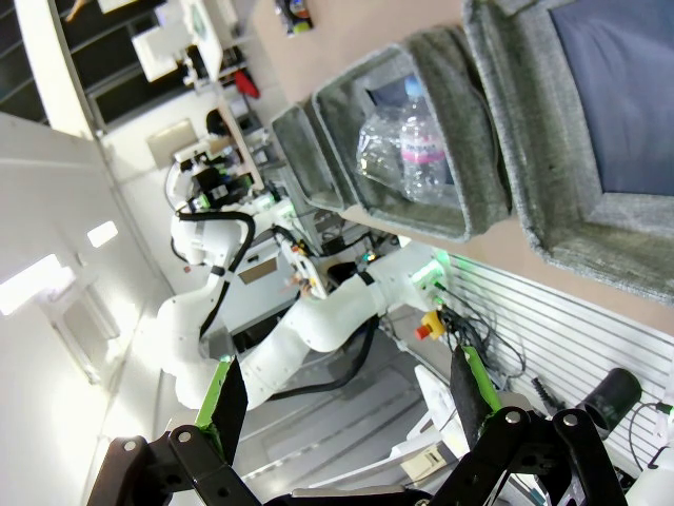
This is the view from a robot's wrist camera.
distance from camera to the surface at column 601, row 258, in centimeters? 23.5 cm
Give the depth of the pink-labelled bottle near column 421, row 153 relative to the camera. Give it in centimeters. 43.5 cm
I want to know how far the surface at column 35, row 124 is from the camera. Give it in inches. 121.3 in
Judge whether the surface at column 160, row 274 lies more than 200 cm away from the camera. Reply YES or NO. YES
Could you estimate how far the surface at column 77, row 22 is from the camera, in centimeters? 391.4 cm
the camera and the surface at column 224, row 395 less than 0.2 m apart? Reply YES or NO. YES
